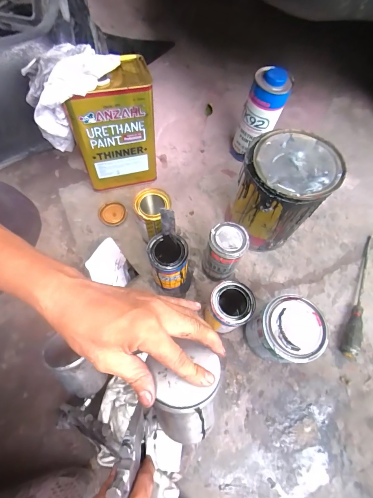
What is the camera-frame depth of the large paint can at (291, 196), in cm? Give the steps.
Edges: (249, 247), (342, 155)
Physical size parallel to the image plane ≈ 26.4 cm
Size in the image = √((342 − 249)² + (247 − 155)²) = 131 px
Focal length ≈ 260 px
Distance from the camera = focal length × physical size / size in the image = 260 × 26.4 / 131 = 52.4 cm
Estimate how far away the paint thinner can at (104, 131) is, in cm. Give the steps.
Edges: (121, 56), (120, 187)
Physical size parallel to the image plane ≈ 29.0 cm
Size in the image = √((121 − 120)² + (187 − 56)²) = 131 px
Distance from the camera = focal length × physical size / size in the image = 260 × 29.0 / 131 = 57.6 cm
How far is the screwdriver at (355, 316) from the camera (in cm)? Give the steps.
Edges: (371, 236), (343, 353)
Physical size parallel to the image plane ≈ 26.2 cm
Size in the image = √((371 − 343)² + (353 − 236)²) = 120 px
Distance from the camera = focal length × physical size / size in the image = 260 × 26.2 / 120 = 56.8 cm
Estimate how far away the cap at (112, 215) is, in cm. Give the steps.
Edges: (98, 214), (126, 214)
Physical size parallel to the image plane ≈ 6.8 cm
Size in the image = 126 − 98 = 28 px
Distance from the camera = focal length × physical size / size in the image = 260 × 6.8 / 28 = 63.1 cm
